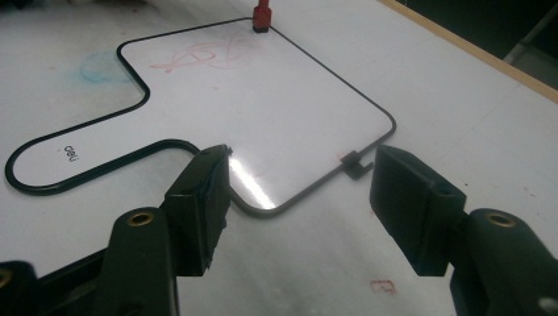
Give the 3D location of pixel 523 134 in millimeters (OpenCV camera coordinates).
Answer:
(239, -22, 278)

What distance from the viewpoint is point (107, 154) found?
0.562ft

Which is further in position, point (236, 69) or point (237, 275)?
point (236, 69)

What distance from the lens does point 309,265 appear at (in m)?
0.155

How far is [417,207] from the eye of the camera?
0.251 feet

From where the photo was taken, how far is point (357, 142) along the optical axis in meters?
0.219

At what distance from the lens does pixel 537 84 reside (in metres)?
0.387

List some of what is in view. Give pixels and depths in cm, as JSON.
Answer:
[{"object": "small black printed word", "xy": [71, 153], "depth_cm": 16.7}]

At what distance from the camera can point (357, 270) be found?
15.8 centimetres

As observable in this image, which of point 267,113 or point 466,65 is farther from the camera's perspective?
point 466,65

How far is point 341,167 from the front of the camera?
0.655 feet

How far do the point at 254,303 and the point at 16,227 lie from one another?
123 mm

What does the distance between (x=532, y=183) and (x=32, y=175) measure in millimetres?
353

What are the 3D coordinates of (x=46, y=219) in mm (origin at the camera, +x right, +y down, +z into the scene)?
(-118, 31, 144)

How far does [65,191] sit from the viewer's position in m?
0.155

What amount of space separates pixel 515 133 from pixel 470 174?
99 mm

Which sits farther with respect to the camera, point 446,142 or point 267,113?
point 446,142

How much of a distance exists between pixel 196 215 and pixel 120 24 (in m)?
0.274
